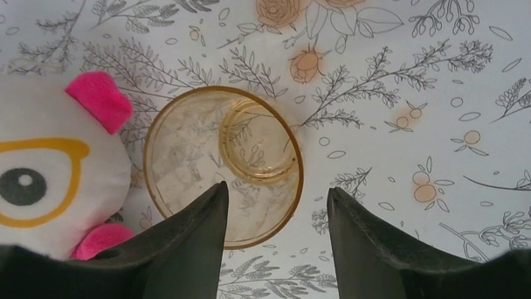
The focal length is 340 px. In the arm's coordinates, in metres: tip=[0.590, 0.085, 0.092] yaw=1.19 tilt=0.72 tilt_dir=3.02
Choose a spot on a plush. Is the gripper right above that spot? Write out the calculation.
Plush: at (44, 168)
Going straight down, the gripper lands at: (303, 160)
Error right in the picture ≈ -0.127 m
Error up in the picture ≈ 0.003 m
Picture right, in the arm's axes = (cos(yaw), sin(yaw)) = (cos(1.19), sin(1.19)) = (0.372, 0.928)
Picture up, in the arm's axes = (-sin(yaw), cos(yaw)) = (-0.928, 0.372)
Move = error right · picture right + error up · picture up = -0.127 · (0.372, 0.928) + 0.003 · (-0.928, 0.372) = (-0.050, -0.117) m
Goal = tip + move = (0.590, 0.085) + (-0.050, -0.117) = (0.540, -0.032) m
Distance to move = √((-0.050)² + (-0.117)²) = 0.127 m
Lined up (within 0.02 m)? 0.127 ≥ 0.02, so no
